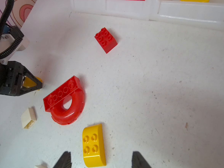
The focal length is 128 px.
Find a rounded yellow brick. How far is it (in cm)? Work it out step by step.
Location: (93, 141)
Endpoints: (82, 147), (103, 144)
Size in pixels = √((103 - 82)² + (147 - 144)²) = 21 px
True size ≈ 3.6 cm
Distance = focal length × true size / size in pixels = 128 × 3.6 / 21 = 21.9 cm
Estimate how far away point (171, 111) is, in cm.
19.5
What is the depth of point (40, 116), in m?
0.330
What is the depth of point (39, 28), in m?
0.506
